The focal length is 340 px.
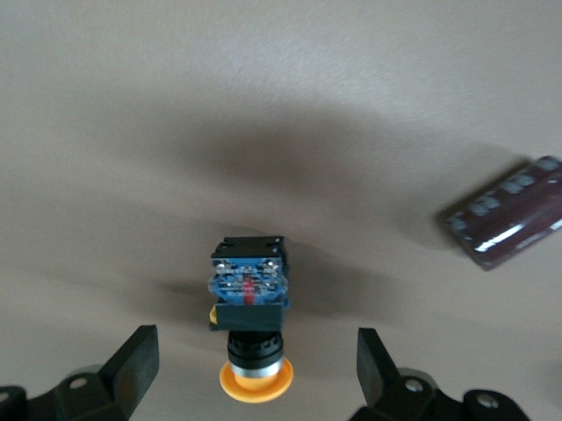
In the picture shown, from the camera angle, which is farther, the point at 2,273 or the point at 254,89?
the point at 2,273

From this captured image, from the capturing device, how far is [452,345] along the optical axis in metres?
0.192

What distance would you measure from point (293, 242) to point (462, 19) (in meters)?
0.127

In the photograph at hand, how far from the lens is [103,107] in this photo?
0.538ft

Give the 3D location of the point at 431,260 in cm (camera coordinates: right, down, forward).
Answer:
(7.8, 2.6, 17.8)

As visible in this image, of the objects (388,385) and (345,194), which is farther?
(345,194)

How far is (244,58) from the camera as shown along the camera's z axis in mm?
154

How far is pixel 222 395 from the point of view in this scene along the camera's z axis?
0.212 m

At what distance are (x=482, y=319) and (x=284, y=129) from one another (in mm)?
150

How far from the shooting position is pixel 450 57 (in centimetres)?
14.9

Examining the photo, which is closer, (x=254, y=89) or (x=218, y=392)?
(x=254, y=89)

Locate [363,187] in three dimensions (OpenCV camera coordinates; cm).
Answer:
(4.0, -1.2, 16.8)

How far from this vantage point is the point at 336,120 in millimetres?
160

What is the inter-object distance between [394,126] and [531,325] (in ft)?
0.446

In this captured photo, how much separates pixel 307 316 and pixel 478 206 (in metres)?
0.104

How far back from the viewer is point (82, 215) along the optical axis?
7.13 inches

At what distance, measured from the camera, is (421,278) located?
18.1 cm
